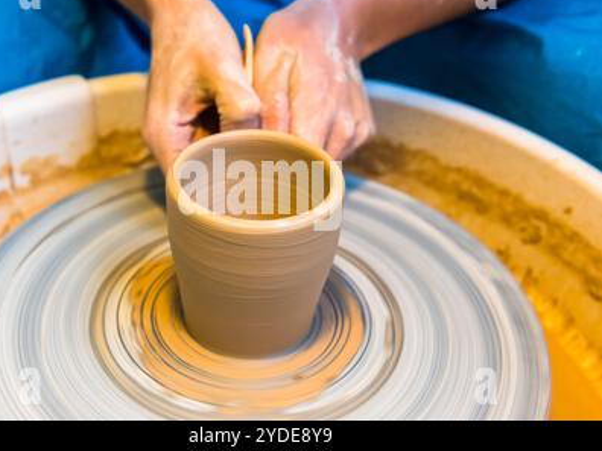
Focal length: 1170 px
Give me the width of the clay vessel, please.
8.1 cm

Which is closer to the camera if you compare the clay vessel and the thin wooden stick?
the clay vessel

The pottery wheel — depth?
59.7 cm

